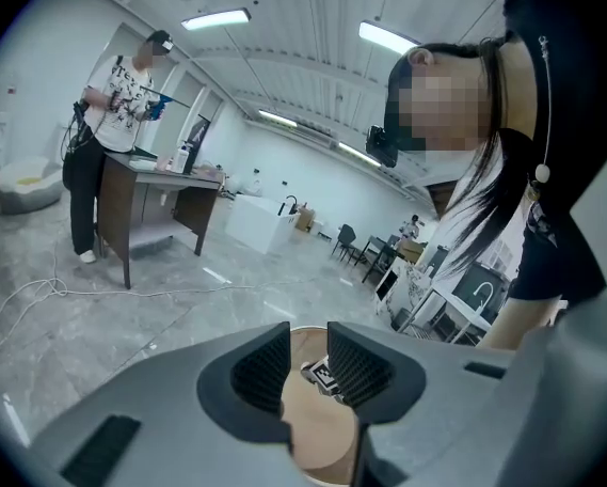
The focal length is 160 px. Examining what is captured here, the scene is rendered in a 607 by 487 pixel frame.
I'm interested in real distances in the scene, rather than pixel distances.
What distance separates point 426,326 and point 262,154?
5745 millimetres

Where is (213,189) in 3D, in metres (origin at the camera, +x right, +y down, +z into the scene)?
(-0.745, -0.449, 1.204)

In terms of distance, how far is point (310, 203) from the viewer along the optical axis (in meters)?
4.795

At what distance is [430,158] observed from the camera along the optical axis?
244.2 cm

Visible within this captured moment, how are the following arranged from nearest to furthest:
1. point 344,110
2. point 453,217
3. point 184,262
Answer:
point 184,262 → point 453,217 → point 344,110

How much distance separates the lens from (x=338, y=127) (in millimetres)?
3104

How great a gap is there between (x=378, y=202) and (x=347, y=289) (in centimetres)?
331.8

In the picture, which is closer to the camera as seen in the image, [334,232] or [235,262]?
[235,262]

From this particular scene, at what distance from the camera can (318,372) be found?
281 millimetres

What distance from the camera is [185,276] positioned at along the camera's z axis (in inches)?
42.09

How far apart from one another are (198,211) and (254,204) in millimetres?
790

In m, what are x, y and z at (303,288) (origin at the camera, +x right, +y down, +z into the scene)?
(0.000, 0.502, 1.737)

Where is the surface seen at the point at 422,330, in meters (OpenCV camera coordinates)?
(1.386, 1.012, 1.478)

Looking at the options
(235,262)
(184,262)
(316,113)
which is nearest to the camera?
(184,262)

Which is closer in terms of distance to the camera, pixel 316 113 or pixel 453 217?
pixel 453 217

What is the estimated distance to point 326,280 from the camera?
2.222 m

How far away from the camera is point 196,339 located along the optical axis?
2.339 ft

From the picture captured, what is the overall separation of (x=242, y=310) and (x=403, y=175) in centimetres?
452.6

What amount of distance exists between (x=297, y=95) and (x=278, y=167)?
2287mm

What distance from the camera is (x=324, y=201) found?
4723 mm

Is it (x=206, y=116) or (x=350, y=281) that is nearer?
(x=350, y=281)

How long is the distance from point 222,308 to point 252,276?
0.537 meters

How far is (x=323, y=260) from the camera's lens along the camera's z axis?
9.882 feet
